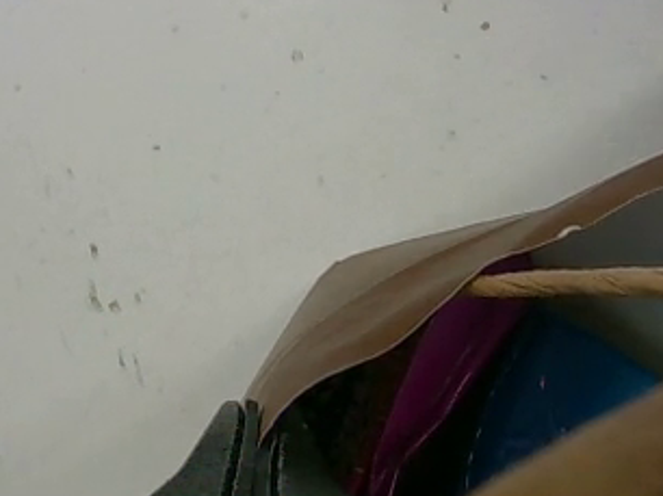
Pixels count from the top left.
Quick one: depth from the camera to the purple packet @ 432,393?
22.4 centimetres
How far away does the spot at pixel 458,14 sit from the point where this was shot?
49.9 centimetres
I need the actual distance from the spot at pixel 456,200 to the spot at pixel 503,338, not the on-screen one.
22.7 centimetres
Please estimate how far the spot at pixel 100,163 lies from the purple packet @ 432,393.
33.5 centimetres
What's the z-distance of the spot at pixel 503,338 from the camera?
23.5 centimetres
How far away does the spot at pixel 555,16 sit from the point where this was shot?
48.8 centimetres
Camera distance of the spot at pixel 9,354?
46.5 centimetres
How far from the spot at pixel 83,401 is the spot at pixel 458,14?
30.4 centimetres
